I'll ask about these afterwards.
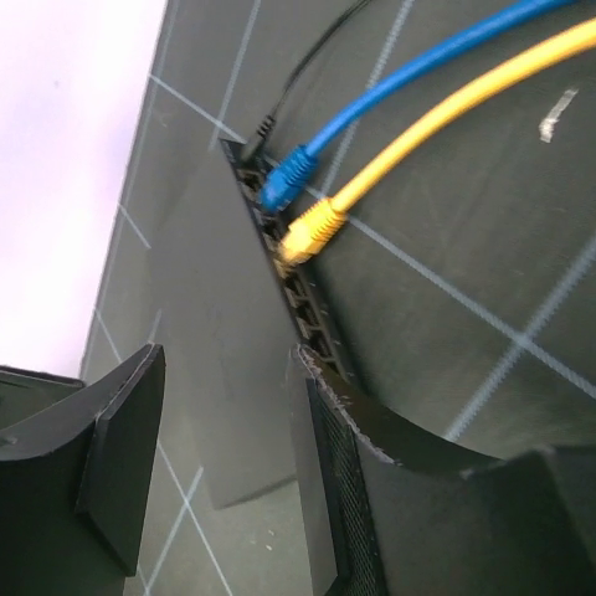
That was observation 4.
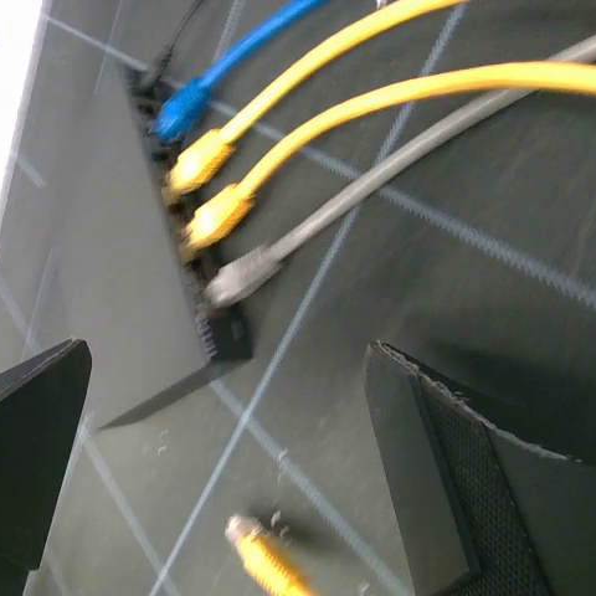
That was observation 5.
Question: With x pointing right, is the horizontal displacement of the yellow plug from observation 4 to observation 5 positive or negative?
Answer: negative

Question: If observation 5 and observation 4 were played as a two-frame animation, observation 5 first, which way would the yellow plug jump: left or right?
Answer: right

